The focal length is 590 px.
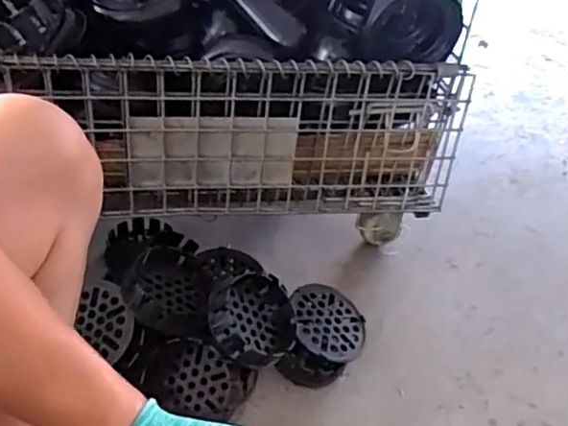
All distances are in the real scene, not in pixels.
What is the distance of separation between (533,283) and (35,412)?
0.97m

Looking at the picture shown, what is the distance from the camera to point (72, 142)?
478 millimetres

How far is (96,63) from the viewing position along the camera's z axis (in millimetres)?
759

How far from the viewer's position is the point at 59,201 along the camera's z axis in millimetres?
468

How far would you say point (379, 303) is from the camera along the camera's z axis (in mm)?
1014

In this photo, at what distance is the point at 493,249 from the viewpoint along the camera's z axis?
1170 mm

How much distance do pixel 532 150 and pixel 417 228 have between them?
0.48 m

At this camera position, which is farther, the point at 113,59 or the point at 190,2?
the point at 190,2

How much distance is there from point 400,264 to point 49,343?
815mm

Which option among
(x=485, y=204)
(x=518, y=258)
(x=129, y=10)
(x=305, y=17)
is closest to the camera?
(x=129, y=10)

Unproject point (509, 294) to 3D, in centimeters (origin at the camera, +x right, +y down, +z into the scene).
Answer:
(40.9, 14.7, 107.7)

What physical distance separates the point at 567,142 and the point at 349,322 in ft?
3.06

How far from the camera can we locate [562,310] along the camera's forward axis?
1068mm

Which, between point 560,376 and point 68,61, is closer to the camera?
point 68,61

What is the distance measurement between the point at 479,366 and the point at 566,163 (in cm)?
73.8

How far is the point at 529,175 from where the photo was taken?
1387mm

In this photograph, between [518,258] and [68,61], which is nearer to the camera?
[68,61]

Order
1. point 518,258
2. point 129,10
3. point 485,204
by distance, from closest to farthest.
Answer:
point 129,10 → point 518,258 → point 485,204

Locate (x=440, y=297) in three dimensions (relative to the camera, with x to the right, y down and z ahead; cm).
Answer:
(27.7, 15.0, 104.8)

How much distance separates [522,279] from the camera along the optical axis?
1113 millimetres

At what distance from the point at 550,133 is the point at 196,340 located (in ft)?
3.78

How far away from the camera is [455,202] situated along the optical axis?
1.28 metres

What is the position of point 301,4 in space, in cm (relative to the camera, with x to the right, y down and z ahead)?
(2.7, -31.9, 90.1)
